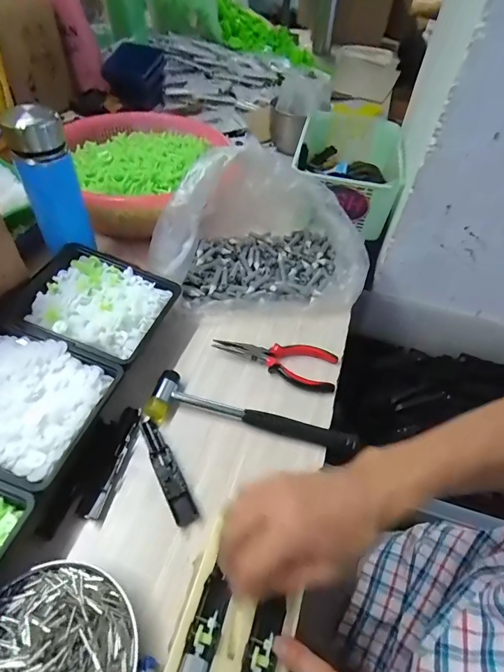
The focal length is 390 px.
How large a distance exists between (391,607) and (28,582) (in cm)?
36.0

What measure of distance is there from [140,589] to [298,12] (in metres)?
2.300

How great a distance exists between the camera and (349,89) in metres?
1.566

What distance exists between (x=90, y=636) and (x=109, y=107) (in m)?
1.133

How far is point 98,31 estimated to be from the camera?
1426mm

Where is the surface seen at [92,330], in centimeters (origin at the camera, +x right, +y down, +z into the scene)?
(-18.5, -0.7, 45.2)

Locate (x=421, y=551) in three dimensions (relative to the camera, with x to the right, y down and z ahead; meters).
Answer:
(0.194, 0.247, 0.446)

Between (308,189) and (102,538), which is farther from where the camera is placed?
(308,189)

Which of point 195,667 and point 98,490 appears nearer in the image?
point 195,667

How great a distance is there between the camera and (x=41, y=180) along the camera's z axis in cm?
47.1

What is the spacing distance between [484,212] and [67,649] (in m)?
0.699

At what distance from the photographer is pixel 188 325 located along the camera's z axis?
546mm

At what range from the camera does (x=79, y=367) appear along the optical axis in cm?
41.7

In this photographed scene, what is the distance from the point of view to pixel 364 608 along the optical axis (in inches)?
16.58

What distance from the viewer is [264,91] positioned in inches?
43.22

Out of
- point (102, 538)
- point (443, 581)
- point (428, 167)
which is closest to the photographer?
point (102, 538)

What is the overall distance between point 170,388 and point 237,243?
300 mm

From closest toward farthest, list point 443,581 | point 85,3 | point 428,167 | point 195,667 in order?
1. point 195,667
2. point 443,581
3. point 428,167
4. point 85,3

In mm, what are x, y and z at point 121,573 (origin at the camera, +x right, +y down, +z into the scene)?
(-117, 212, 349)

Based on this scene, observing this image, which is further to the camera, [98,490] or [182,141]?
[182,141]

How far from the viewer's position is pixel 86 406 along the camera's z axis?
1.283 feet

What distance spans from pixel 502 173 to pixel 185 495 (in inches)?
22.83

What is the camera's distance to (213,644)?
300mm
